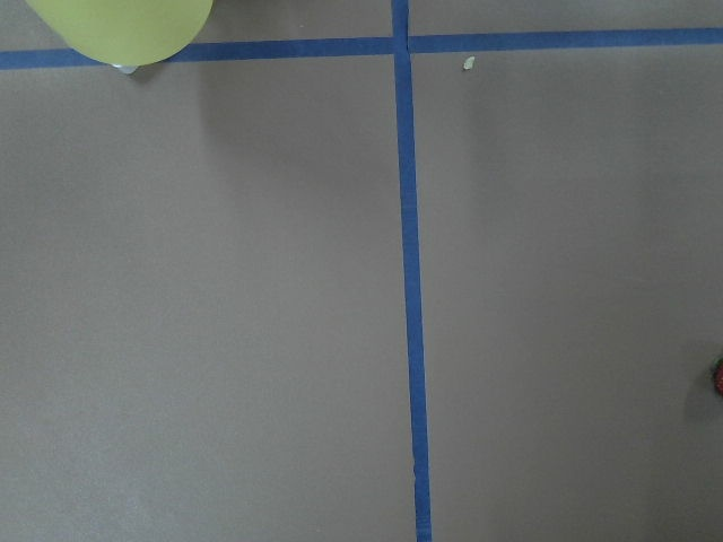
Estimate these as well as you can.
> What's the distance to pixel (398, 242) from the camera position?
31.7 centimetres
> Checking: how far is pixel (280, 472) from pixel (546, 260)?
21.1 centimetres
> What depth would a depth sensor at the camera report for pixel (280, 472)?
32.8 centimetres
